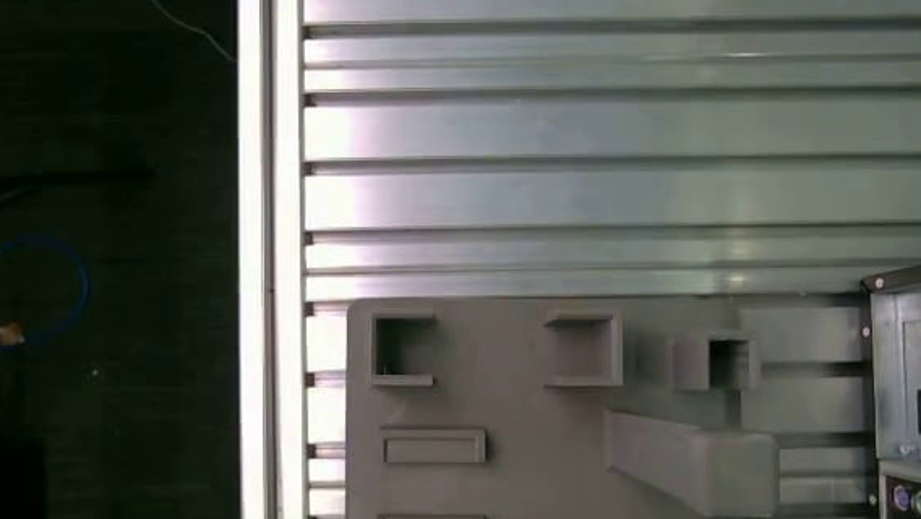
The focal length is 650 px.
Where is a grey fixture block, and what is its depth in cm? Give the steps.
Location: (720, 474)
Edge pixels: (684, 503), (696, 426)
Apparent span = √((696 − 684)² + (503 − 426)²) = 78 px
Real span ≈ 2.8 cm
Distance = focal length × real span / apparent span = 650 × 2.8 / 78 = 23.3 cm
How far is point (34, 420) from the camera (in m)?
1.22
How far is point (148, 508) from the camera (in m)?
1.21
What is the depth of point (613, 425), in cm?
34.2
